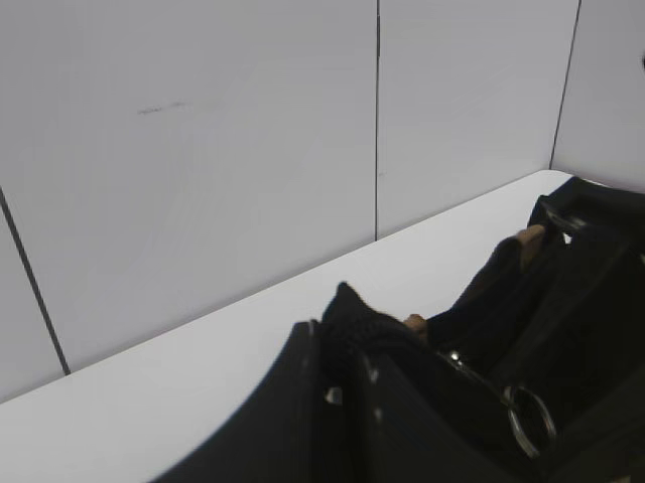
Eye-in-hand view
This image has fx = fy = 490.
Find a grey panelled wall. Give the pixel, then the depth in cm.
203,151, 51.8 centimetres

Tell me the distance between the camera and the surface at 99,267.
Around 50.1 centimetres.

Quick one: depth of the surface at 224,72?
I'd say 50.0 centimetres.

